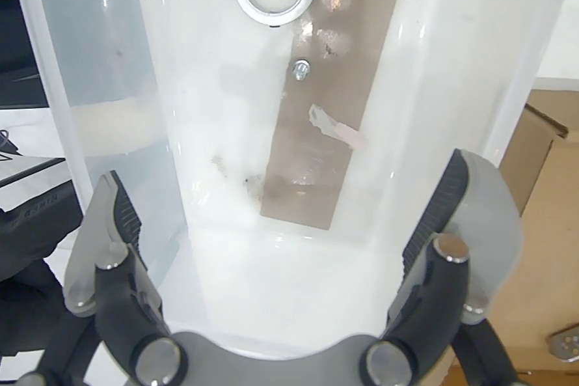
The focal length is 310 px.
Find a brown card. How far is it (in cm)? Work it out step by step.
Location: (357, 39)
Edge pixels: (288, 69), (371, 85)
Size in pixels = sqrt((371 - 288)**2 + (85 - 69)**2) = 85 px
Physical size ~ 5.8 cm
Distance = focal length * physical size / size in pixels = 310 * 5.8 / 85 = 21.2 cm
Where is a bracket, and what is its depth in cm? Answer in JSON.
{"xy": [574, 341], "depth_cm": 27.7}
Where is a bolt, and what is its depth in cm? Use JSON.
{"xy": [302, 69], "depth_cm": 21.3}
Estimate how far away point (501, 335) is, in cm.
30.4
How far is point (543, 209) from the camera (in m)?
0.231
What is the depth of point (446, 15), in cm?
18.7
